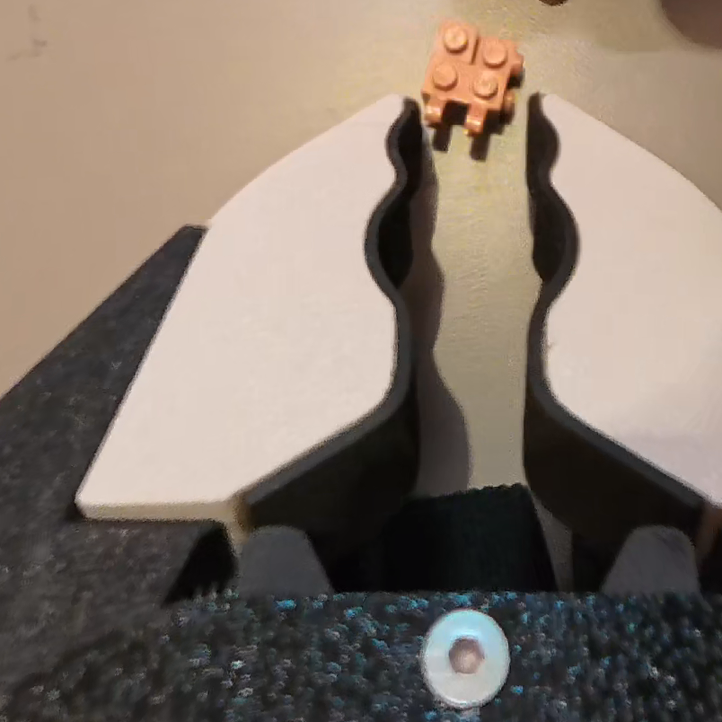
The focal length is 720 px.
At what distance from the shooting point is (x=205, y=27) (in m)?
0.15

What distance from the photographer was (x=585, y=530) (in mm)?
78

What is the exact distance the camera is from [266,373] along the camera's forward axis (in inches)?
3.12

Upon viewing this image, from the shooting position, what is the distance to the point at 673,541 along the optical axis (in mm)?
62

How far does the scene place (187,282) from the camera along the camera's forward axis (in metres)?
0.09

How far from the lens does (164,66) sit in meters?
0.15

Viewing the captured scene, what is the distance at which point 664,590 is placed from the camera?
0.196ft

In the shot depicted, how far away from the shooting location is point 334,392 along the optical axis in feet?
0.25

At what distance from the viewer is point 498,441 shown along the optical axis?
141 mm
